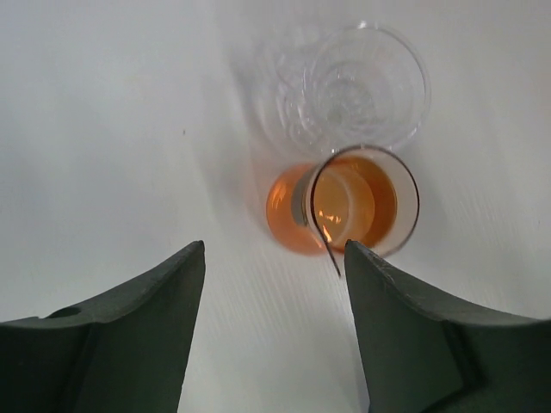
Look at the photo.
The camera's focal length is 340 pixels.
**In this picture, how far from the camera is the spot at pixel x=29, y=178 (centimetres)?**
About 28.5 cm from the camera.

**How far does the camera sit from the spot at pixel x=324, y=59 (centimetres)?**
33.8 cm.

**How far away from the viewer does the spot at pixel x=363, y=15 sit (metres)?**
About 0.349 m from the camera.

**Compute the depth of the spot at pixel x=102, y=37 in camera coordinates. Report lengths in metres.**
Depth: 0.301 m.

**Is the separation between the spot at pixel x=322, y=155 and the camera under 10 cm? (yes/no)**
no

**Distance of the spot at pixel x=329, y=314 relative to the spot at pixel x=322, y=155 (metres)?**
The distance is about 0.157 m.

